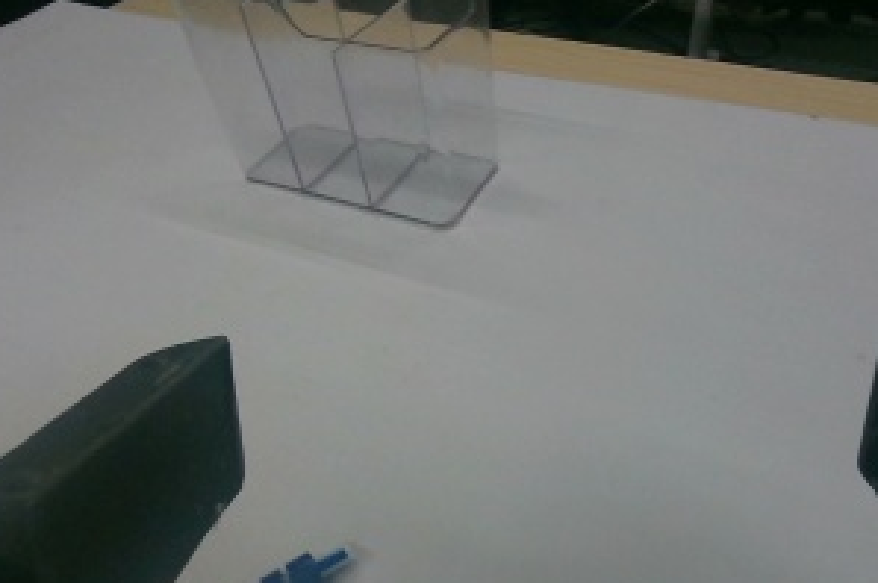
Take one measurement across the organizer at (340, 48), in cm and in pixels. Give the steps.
True span ≈ 13.1 cm
Opposite edges: (213, 95), (490, 95)
Span in the image = 490 − 213 = 277 px
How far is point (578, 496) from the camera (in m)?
0.21
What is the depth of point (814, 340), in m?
0.24
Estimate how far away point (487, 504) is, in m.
0.21
